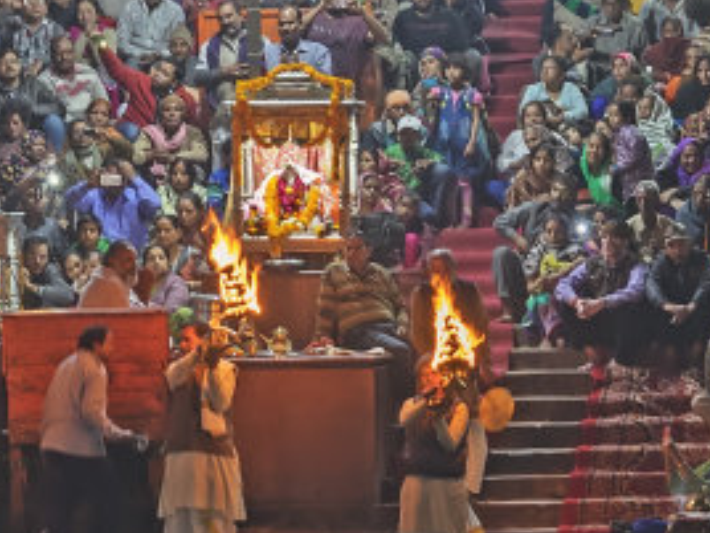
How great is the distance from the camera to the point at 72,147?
25.4 m

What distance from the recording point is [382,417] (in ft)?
67.3

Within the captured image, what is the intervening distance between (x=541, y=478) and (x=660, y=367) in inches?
61.5

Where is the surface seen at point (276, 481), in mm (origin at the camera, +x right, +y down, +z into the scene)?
(-494, 1358, 20130)

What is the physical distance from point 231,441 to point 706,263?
12.6ft

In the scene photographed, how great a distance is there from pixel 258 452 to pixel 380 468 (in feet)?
2.60

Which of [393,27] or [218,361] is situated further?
[393,27]

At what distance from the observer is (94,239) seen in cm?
2335

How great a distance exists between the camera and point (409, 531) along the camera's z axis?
18.6 metres

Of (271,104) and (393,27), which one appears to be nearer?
(271,104)

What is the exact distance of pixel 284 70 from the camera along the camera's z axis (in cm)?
2266

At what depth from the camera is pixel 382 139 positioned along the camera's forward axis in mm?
25542

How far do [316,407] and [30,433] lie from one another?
1.82 metres

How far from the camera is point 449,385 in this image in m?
18.6

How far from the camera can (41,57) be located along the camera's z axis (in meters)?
26.6

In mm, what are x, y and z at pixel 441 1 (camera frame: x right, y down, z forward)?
(750, -2311, 27793)

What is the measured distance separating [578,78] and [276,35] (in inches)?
124

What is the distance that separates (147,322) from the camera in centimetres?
2000

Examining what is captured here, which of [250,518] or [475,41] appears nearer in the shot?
[250,518]

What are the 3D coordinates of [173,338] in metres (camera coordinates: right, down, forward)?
(-1.22, 0.48, 21.38)

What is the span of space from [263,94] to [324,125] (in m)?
0.49
